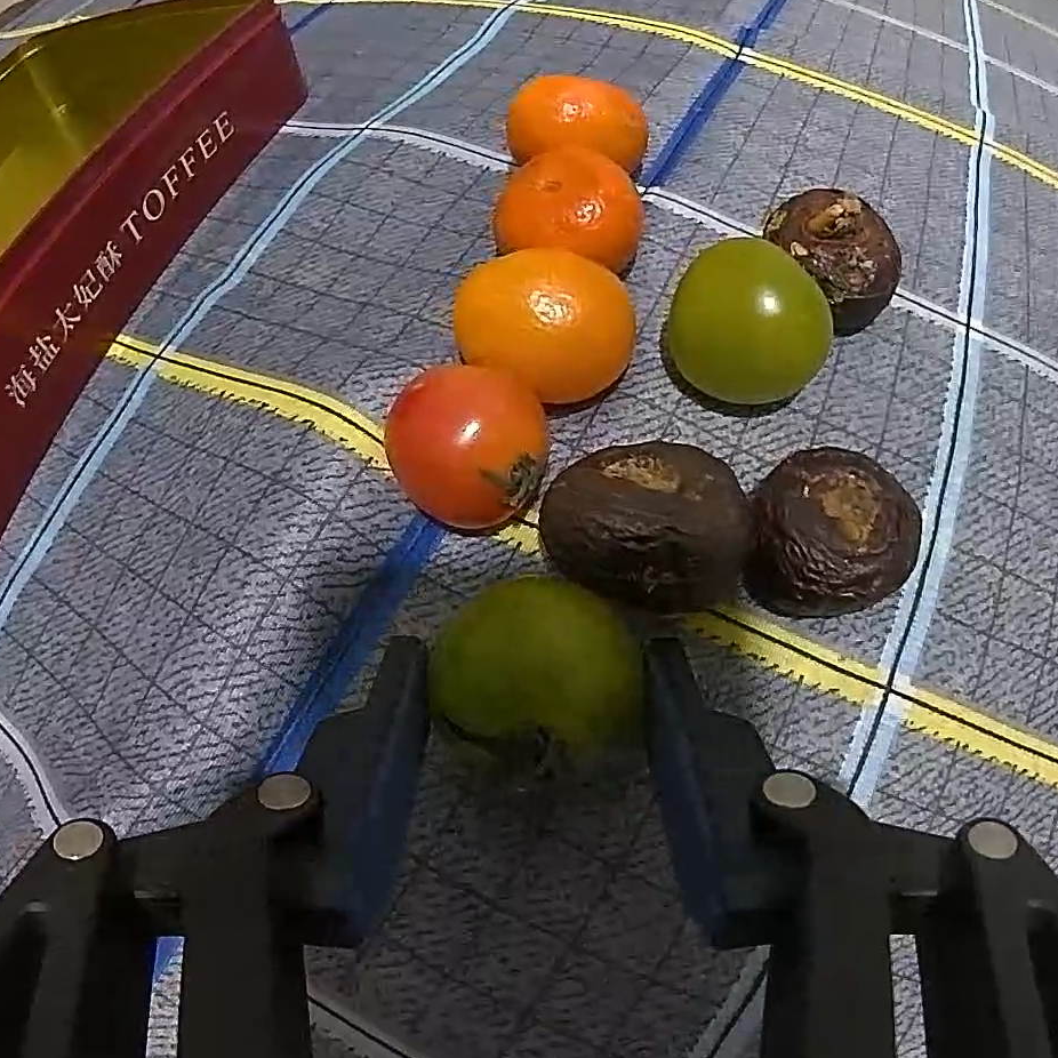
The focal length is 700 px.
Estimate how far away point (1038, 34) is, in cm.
27.0
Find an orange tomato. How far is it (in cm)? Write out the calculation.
Pixel: (551, 318)
Edges: (465, 276), (627, 362)
Span in pixels = √((627 - 465)² + (362 - 276)²) = 183 px
Real span ≈ 3.9 cm
Distance from the camera = focal length × real span / span in pixels = 700 × 3.9 / 183 = 14.9 cm
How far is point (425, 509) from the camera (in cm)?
13.9
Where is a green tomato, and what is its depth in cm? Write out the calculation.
Pixel: (748, 333)
Edges: (688, 268), (805, 386)
Span in pixels = √((805 - 688)² + (386 - 268)²) = 166 px
Real span ≈ 3.5 cm
Distance from the camera = focal length × real span / span in pixels = 700 × 3.5 / 166 = 14.8 cm
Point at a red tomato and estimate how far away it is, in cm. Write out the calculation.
Pixel: (469, 431)
Edges: (466, 365), (466, 529)
Span in pixels = 529 - 365 = 164 px
Real span ≈ 3.2 cm
Distance from the camera = focal length × real span / span in pixels = 700 × 3.2 / 164 = 13.7 cm
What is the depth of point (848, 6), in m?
0.267
